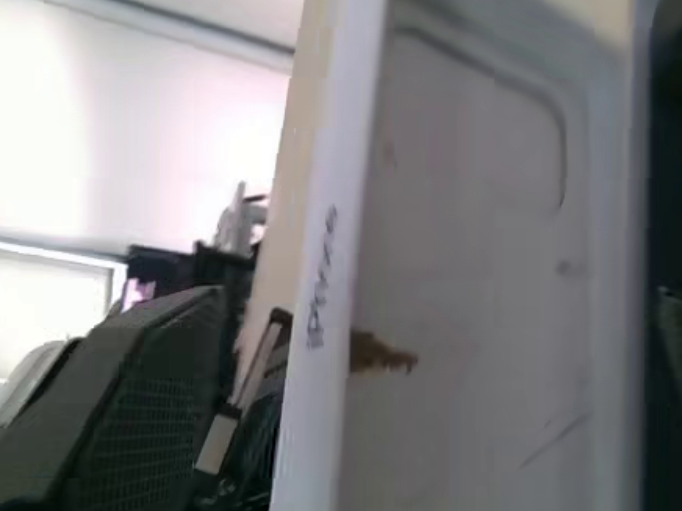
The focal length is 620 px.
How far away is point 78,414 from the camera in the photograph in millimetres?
63

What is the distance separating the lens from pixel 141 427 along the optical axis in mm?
70

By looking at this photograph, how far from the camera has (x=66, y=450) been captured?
0.060 meters

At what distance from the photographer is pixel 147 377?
0.239 ft

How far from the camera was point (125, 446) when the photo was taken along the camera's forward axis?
67 mm

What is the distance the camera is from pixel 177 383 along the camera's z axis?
0.081m

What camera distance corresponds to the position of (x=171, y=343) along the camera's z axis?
0.080 m

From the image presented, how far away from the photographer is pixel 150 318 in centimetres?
8.2

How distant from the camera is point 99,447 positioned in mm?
62
